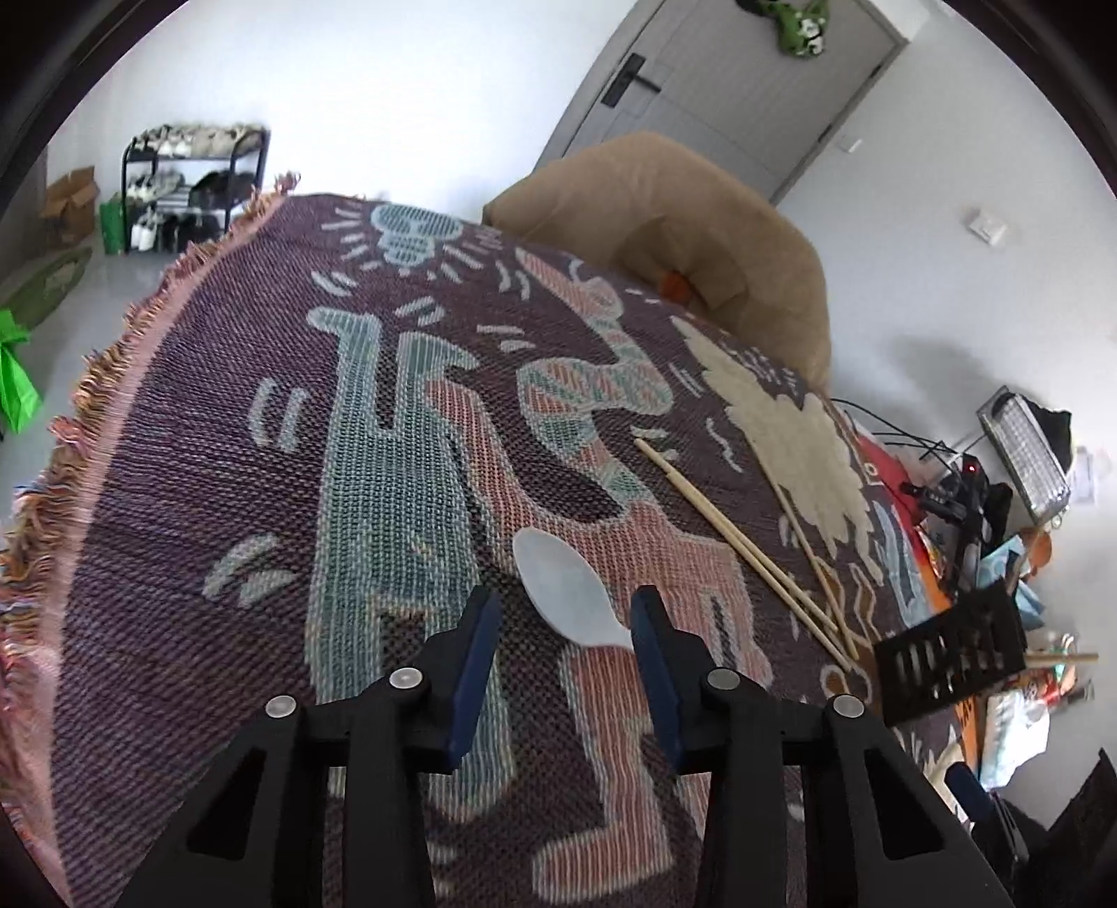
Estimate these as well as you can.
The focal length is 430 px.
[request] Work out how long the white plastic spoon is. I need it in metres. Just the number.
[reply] 0.052
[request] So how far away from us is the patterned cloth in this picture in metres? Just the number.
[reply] 0.155
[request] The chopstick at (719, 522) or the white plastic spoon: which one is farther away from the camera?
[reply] chopstick
